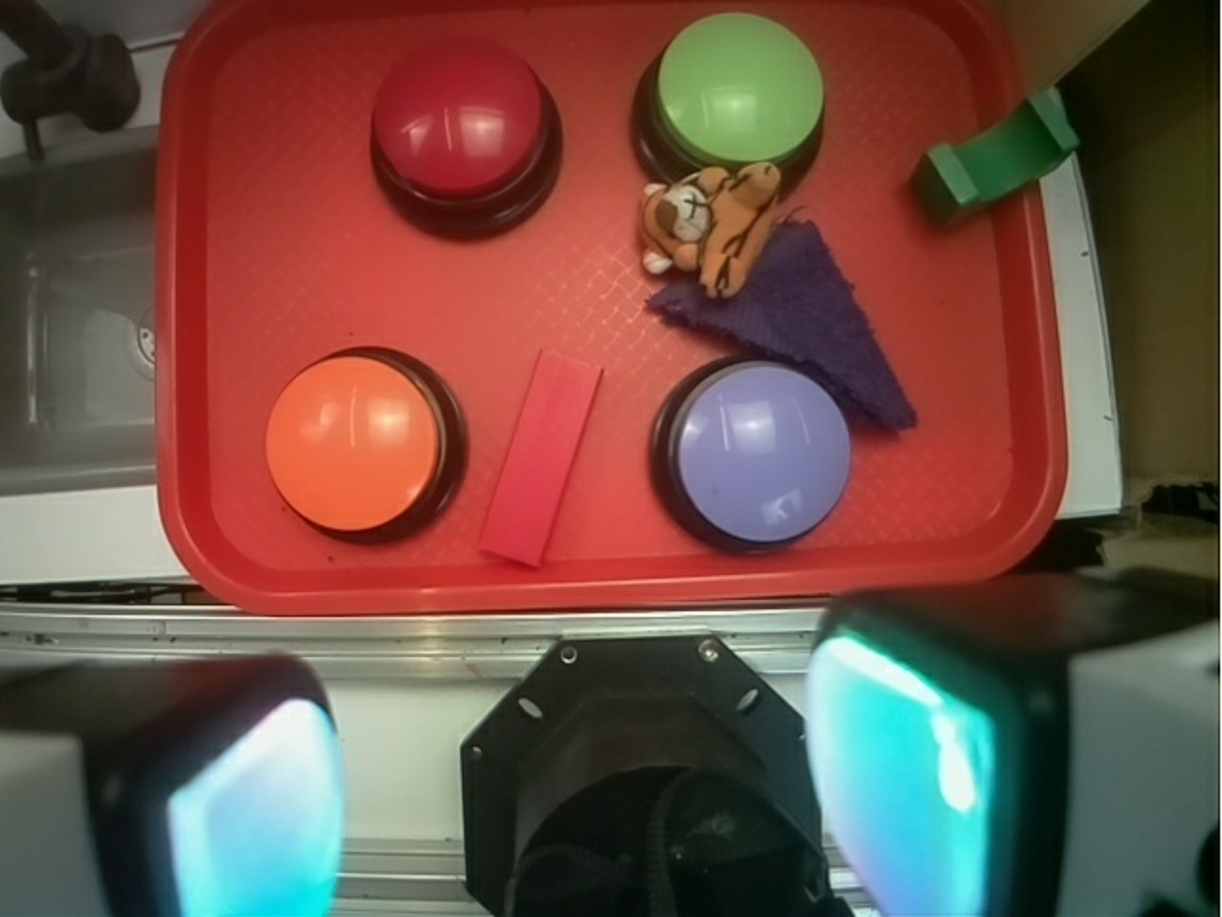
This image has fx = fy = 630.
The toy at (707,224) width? I'd put it at 5.5 cm.
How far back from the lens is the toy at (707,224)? I'd say 26.2 cm.
